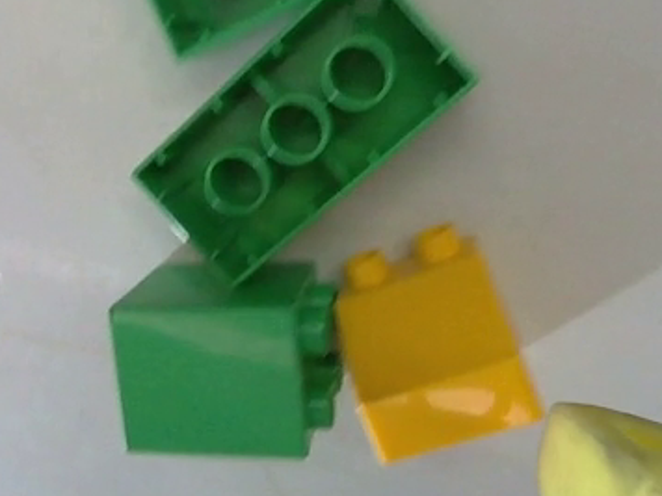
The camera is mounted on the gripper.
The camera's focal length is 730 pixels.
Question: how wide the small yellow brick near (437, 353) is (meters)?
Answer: ~0.031 meters

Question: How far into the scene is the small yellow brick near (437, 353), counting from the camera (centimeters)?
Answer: ~13.7 centimeters

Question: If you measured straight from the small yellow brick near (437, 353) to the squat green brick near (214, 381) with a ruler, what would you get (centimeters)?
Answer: ~4.3 centimeters

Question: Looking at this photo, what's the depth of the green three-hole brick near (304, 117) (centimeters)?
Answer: ~14.4 centimeters

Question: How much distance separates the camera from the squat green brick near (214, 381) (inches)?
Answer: ~5.6 inches

